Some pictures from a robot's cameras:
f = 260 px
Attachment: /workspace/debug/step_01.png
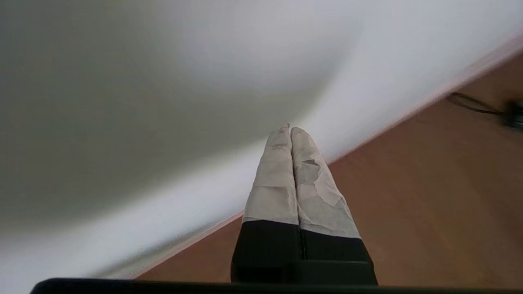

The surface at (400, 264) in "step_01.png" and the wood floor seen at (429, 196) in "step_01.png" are 0.26 meters apart.
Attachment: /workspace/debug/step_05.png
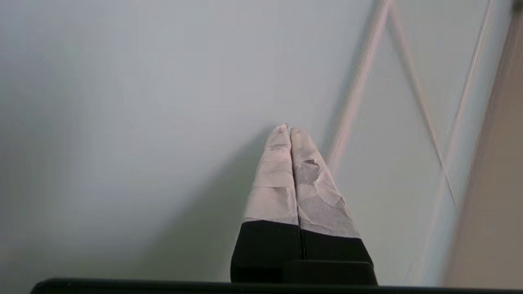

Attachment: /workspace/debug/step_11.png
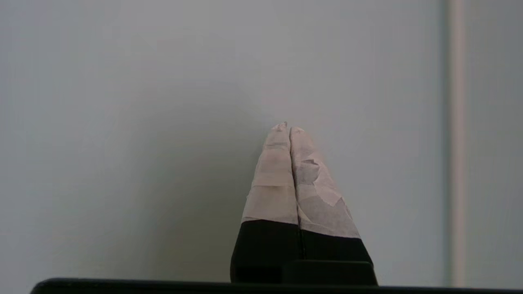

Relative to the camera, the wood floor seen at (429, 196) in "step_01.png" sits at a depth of 0.91 meters.
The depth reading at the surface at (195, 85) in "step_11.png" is 0.26 meters.
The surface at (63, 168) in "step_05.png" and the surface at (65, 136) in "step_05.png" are 0.02 meters apart.
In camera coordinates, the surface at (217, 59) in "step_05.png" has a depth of 0.21 meters.
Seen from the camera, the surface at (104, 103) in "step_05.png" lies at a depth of 0.16 meters.
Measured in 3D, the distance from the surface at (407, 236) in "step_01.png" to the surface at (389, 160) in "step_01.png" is 0.26 meters.
